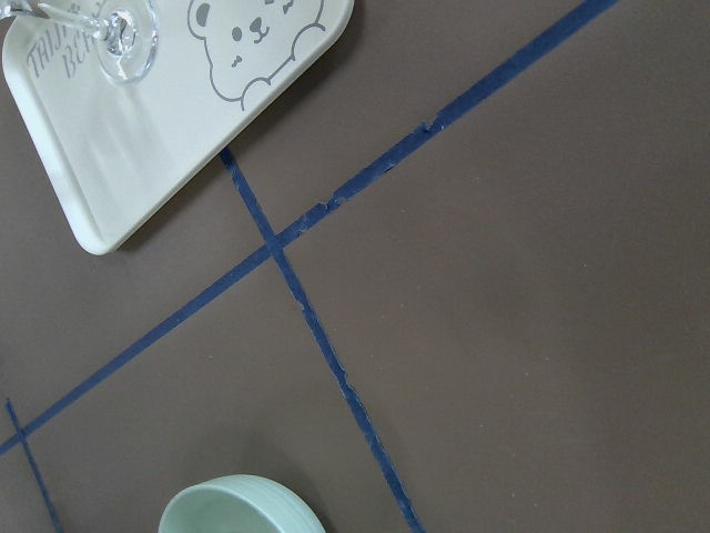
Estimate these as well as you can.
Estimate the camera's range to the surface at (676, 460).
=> approximately 24.7 centimeters
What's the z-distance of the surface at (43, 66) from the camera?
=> approximately 44.9 centimeters
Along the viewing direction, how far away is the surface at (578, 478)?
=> approximately 27.0 centimeters
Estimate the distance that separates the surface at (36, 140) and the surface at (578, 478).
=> approximately 48.7 centimeters
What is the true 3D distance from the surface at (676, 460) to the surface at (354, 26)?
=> approximately 28.8 centimeters
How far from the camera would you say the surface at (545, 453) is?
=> approximately 27.7 centimeters
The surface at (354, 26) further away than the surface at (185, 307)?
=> no
